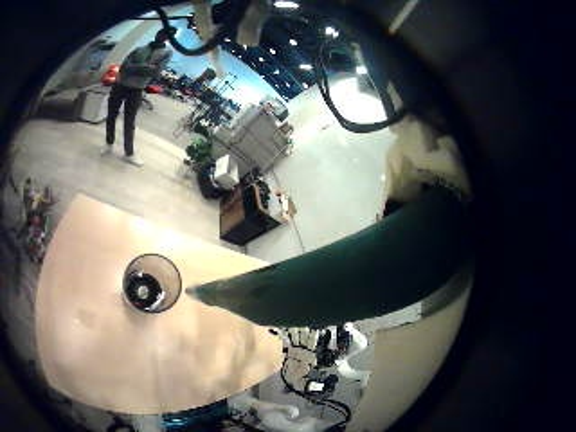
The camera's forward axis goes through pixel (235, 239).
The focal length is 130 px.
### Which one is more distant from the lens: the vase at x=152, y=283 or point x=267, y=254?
point x=267, y=254

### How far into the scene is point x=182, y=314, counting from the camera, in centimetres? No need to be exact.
around 44 cm

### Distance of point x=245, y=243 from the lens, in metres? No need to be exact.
around 2.01 m

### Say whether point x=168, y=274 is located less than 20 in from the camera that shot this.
yes

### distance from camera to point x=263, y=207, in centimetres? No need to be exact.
around 149 cm

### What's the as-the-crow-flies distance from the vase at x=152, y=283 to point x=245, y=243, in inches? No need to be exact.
around 67 in

